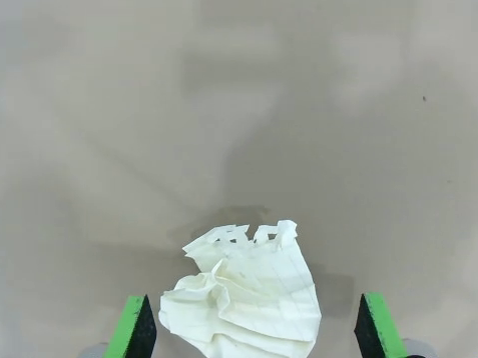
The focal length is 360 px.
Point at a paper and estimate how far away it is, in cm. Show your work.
Location: (248, 311)
Edge pixels: (167, 327), (313, 283)
Size in the image = sqrt((313 - 167)^2 + (327 - 283)^2) = 152 px
Real size: about 5.8 cm
Distance = focal length * real size / size in the image = 360 * 5.8 / 152 = 13.7 cm
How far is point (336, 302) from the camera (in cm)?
15.2
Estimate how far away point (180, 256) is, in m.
0.149
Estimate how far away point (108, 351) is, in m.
0.099
